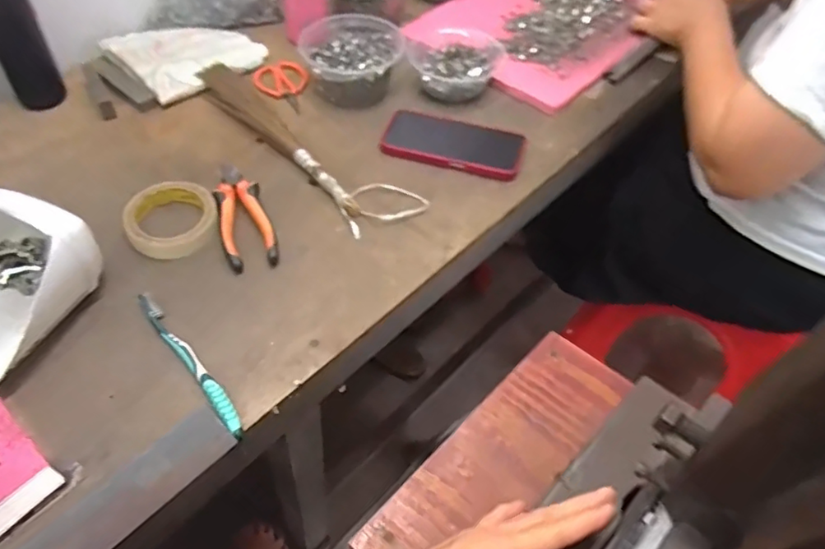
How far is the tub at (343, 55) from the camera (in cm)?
75.9
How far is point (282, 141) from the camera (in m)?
0.679
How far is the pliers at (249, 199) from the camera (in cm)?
62.0
